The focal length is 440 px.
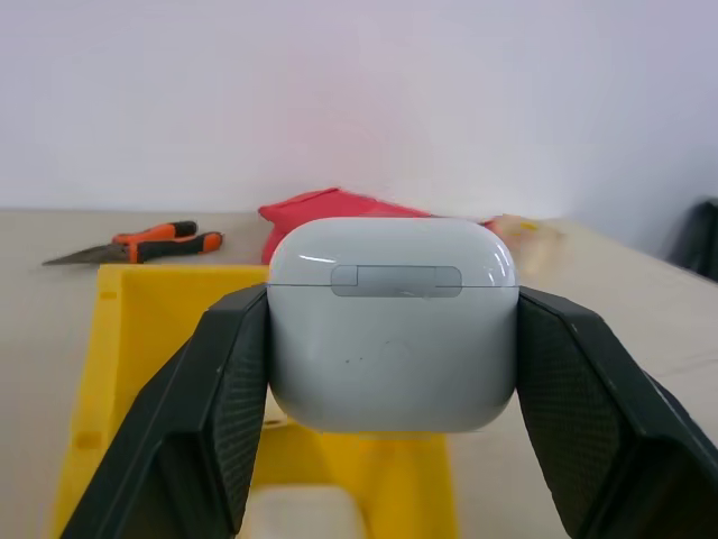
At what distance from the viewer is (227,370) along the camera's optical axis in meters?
0.065

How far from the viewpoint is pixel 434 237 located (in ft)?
0.286

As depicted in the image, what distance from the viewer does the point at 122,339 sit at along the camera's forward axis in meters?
0.206

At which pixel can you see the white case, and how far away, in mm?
(393, 325), 85 mm

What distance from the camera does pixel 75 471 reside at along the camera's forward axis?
5.05 inches

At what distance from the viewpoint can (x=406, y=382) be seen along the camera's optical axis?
0.085 m

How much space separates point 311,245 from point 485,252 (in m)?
0.034

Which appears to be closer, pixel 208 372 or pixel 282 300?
pixel 208 372

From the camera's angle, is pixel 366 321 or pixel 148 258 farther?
pixel 148 258

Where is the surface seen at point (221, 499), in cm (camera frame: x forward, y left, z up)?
(6.3, 2.0, -3.3)

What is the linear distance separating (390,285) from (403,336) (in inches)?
0.39

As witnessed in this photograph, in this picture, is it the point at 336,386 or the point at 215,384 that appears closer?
the point at 215,384

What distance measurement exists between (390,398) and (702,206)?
117.8 centimetres

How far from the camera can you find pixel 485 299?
8.6cm

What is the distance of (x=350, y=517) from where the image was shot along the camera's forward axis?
8.18 inches

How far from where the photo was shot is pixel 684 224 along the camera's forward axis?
3.196ft

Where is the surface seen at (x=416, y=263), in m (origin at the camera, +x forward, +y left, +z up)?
(0.086, -0.011, 0.002)
